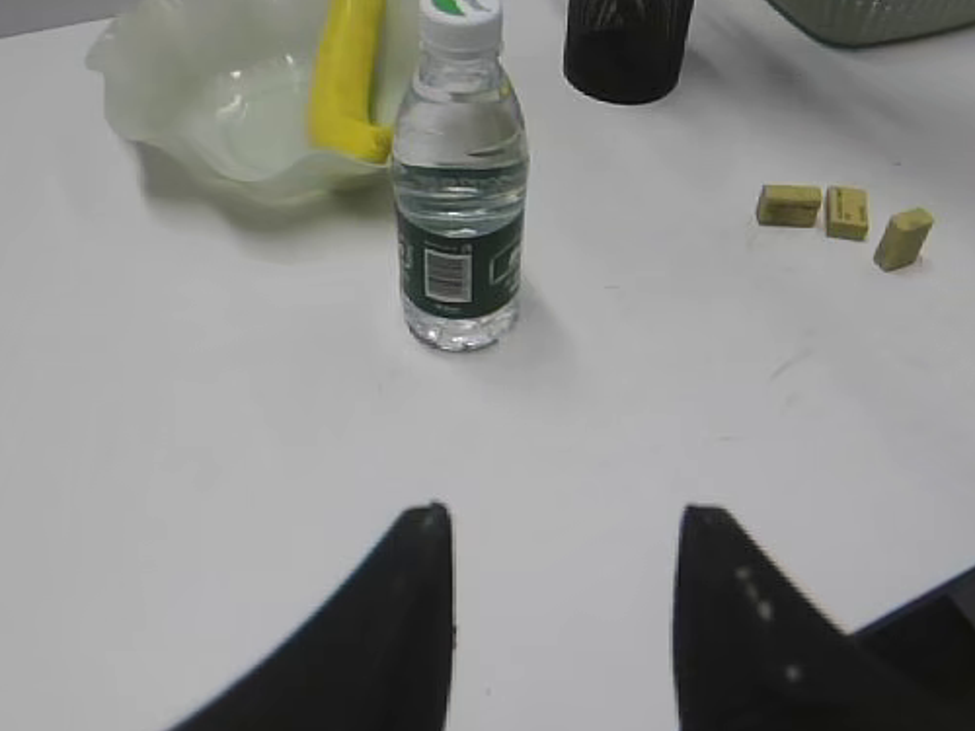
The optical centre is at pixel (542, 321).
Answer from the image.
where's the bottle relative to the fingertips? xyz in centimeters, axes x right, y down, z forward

(-3.5, -10.2, 26.3)

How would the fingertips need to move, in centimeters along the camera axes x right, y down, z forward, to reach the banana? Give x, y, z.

(-11.1, -13.7, 39.7)

